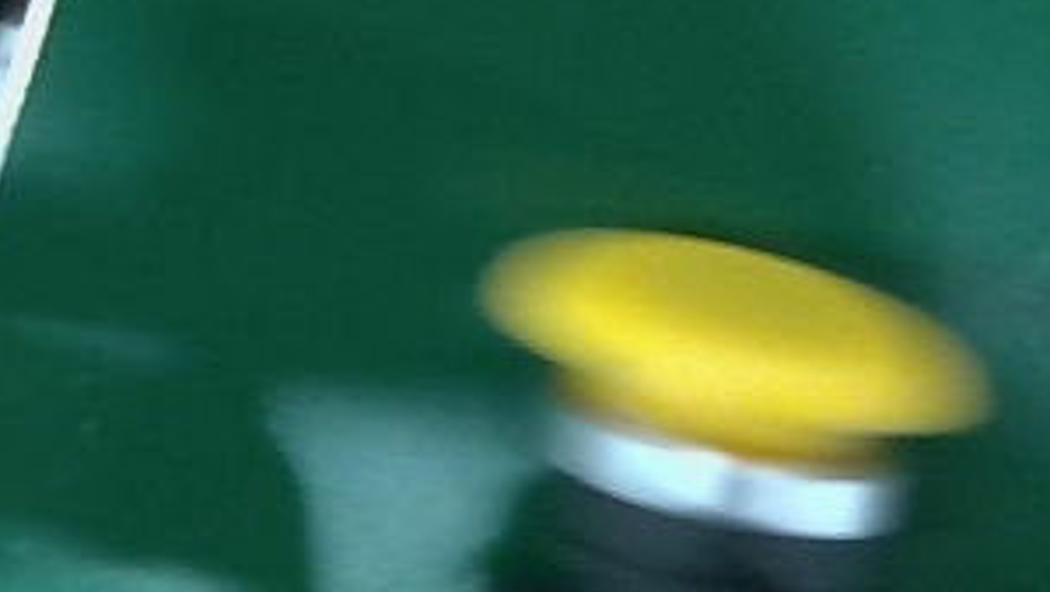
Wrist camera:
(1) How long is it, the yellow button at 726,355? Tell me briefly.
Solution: I'd put the yellow button at 726,355 at 55 mm.
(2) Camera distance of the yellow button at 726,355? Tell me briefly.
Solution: Approximately 156 mm.
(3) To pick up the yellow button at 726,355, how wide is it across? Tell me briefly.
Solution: Roughly 21 mm.
